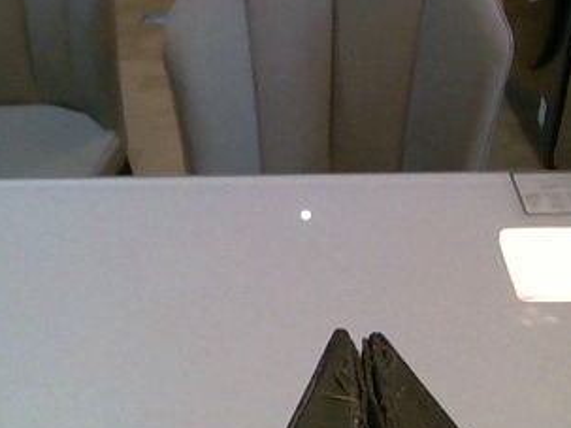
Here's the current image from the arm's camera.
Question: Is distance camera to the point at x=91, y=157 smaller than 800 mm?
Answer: no

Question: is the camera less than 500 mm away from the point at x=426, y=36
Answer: no

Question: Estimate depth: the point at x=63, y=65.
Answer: 1439 mm

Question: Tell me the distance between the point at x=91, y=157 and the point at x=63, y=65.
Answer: 199 mm

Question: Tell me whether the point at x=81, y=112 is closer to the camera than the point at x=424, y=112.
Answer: no

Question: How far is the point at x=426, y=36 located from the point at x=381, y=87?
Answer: 103 mm

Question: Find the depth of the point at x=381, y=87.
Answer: 1115 mm

